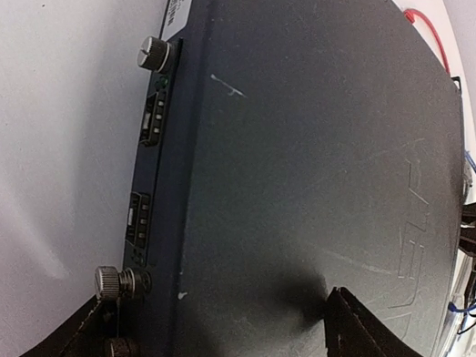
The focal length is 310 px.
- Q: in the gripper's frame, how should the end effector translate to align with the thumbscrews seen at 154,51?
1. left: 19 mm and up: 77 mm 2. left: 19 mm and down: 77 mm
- 1
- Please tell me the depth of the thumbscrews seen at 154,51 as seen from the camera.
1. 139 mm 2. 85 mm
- 2
